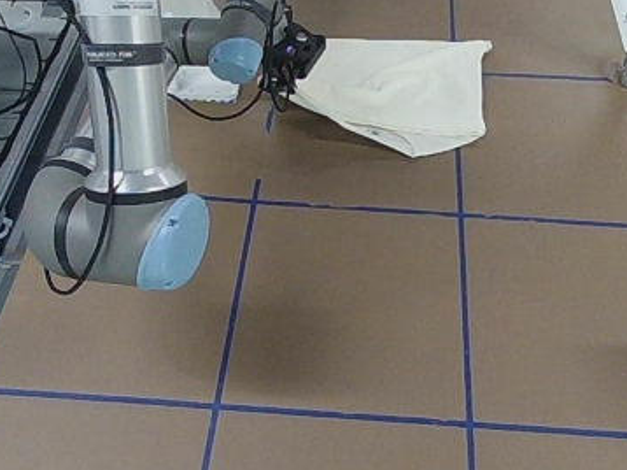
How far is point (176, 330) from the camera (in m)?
1.095
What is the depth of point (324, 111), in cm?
131.6
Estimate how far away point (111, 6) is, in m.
0.662
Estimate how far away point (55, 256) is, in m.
0.754
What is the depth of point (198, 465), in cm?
97.4
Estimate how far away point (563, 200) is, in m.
1.262
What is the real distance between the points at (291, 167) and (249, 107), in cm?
19.4
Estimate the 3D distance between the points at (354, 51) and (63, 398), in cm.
93.8
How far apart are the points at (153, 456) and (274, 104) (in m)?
0.760
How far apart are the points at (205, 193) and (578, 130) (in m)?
0.786
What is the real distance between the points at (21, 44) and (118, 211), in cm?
227.8
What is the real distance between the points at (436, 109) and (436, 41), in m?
0.217
